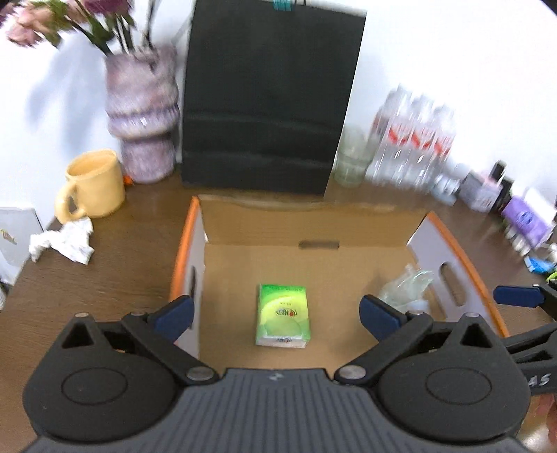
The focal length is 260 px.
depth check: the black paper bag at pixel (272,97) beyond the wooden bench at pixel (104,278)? Yes
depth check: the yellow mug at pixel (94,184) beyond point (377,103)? No
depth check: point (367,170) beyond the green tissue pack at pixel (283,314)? Yes
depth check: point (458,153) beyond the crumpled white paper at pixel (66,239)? Yes
